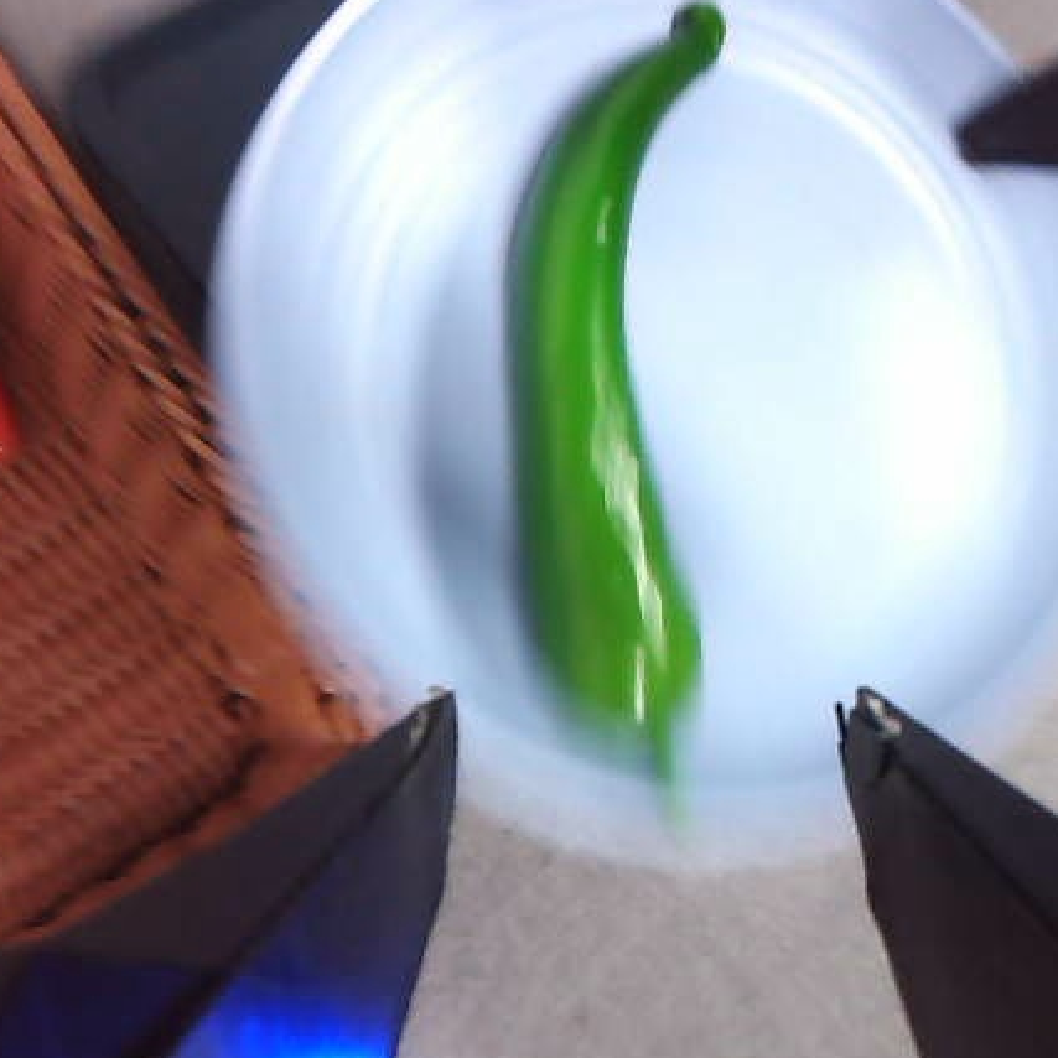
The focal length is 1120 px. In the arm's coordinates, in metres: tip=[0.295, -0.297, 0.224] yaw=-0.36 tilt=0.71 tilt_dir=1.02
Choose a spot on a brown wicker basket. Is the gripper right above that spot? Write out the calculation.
Brown wicker basket: pixel (83, 687)
Where the gripper would land: (539, 828)
Error right in the picture ~ -0.126 m
Error up in the picture ~ 0.036 m
Picture right, in the arm's axes = (cos(yaw), sin(yaw)) = (cos(-0.36), sin(-0.36)) = (0.936, -0.352)
Picture up, in the arm's axes = (-sin(yaw), cos(yaw)) = (0.352, 0.936)
Move = error right * picture right + error up * picture up = -0.126 * (0.936, -0.352) + 0.036 * (0.352, 0.936) = (-0.105, 0.078) m
Target = tip + move = (0.295, -0.297) + (-0.105, 0.078) = (0.190, -0.219) m
Distance to move = sqrt((-0.105)**2 + 0.078**2) = 0.131 m
Lined up (within 0.02 m)? 0.131 >= 0.02, so no
